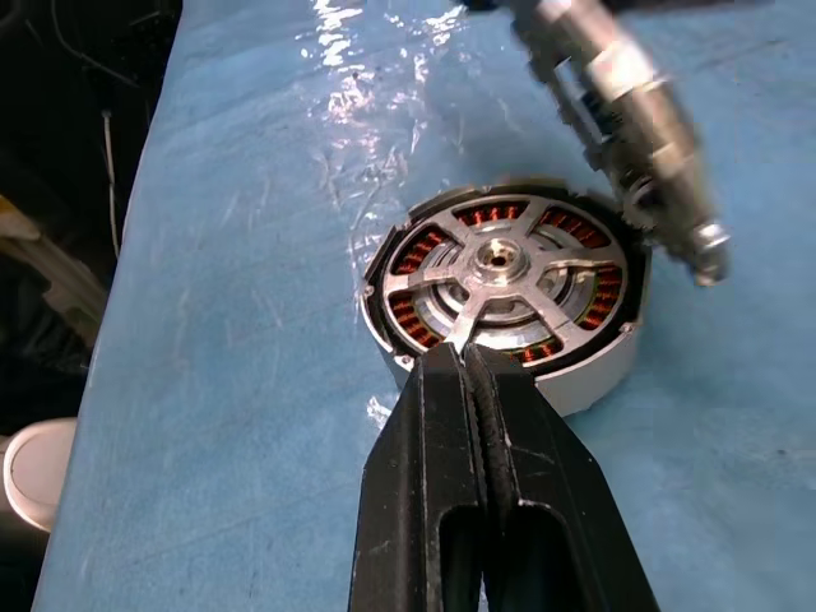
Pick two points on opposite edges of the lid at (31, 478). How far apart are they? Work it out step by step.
True size ≈ 6.1 cm
Edges: (22, 518), (45, 423)
Size in the image = √((45 − 22)² + (518 − 423)²) = 98 px
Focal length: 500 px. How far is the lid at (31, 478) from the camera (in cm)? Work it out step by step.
Depth = focal length × true size ÷ size in the image = 500 × 6.1 ÷ 98 = 31.1 cm
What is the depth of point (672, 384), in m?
0.165
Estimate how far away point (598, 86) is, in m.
0.121
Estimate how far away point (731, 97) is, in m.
0.253
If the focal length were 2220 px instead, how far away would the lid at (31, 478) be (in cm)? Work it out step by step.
Depth = focal length × true size ÷ size in the image = 2220 × 6.1 ÷ 98 = 138.2 cm
